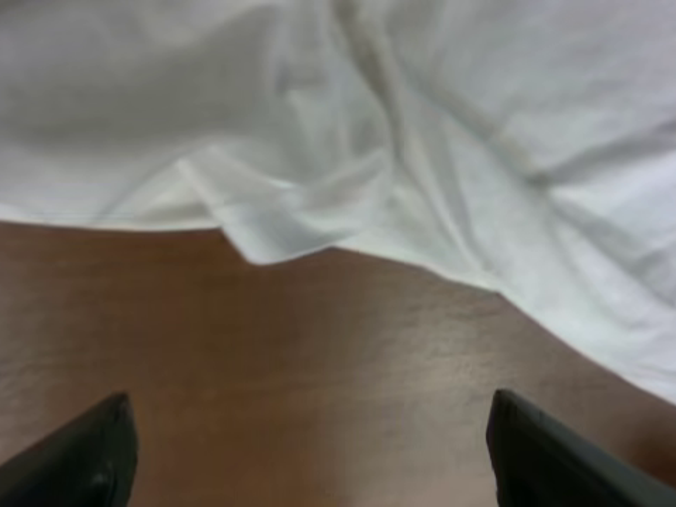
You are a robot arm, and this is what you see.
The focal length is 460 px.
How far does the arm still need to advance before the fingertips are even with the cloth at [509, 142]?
The cloth at [509, 142]: 10.2 cm.
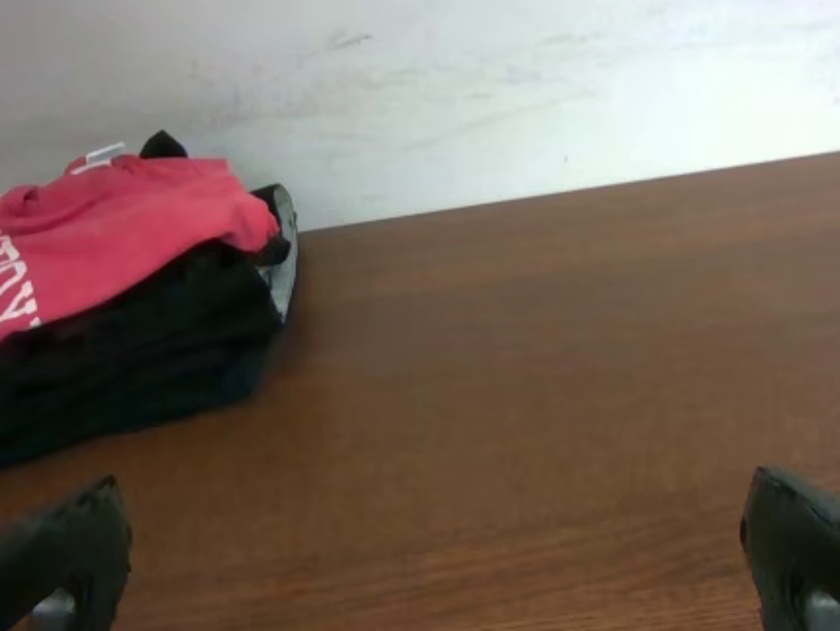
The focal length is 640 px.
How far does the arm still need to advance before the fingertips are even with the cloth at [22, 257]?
The cloth at [22, 257]: 27.4 cm.
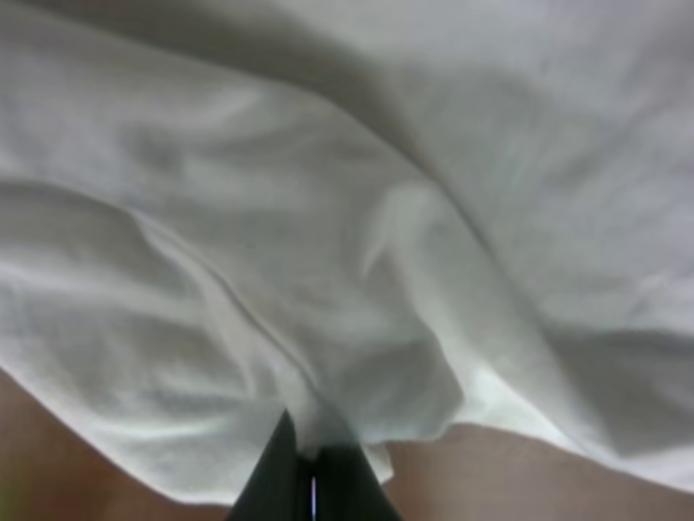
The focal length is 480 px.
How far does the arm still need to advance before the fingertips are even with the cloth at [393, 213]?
The cloth: 2.2 cm.
